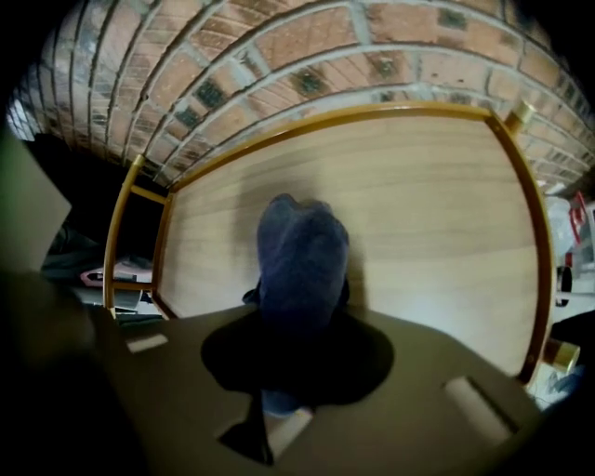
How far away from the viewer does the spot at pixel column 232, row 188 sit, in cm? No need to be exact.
18

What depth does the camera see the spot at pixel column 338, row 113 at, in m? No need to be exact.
0.12

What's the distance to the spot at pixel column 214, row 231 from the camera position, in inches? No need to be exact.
7

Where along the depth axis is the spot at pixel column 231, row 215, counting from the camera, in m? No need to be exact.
0.17

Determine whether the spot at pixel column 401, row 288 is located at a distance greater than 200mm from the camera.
No.

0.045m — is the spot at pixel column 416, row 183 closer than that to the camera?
No.

